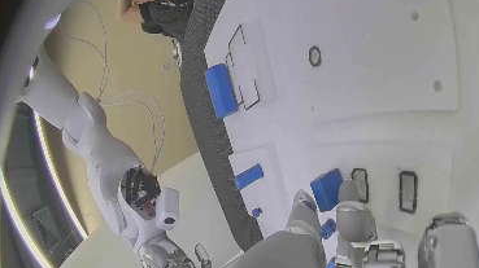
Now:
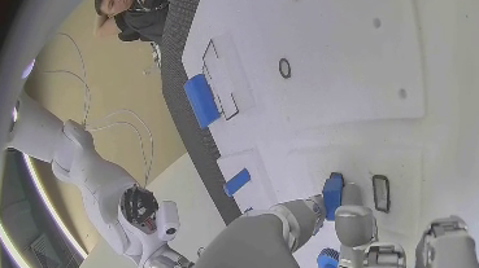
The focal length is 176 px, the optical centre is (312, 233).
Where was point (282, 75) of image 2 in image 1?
[311, 63]
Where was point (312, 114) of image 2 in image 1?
[339, 104]
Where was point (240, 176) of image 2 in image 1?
[252, 172]
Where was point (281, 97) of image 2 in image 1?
[307, 86]
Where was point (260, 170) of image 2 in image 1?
[274, 166]
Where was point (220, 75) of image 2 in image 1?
[244, 63]
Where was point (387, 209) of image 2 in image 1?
[413, 209]
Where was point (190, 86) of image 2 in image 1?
[211, 74]
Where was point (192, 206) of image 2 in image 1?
[198, 205]
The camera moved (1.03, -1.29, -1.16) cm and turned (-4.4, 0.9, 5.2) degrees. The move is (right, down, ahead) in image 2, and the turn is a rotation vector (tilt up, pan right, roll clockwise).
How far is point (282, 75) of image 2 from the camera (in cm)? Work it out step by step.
Same point in image 1: (311, 63)
Lens distortion: too large to triangulate
Depth ≈ 10.8 cm
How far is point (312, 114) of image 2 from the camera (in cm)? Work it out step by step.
Same point in image 1: (339, 104)
Lens distortion: too large to triangulate
Depth ≈ 11.3 cm
